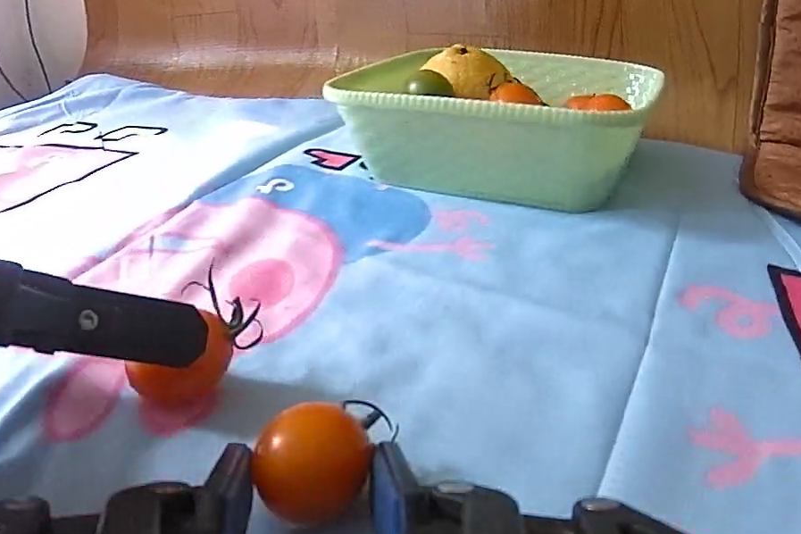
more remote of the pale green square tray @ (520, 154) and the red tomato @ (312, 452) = pale green square tray
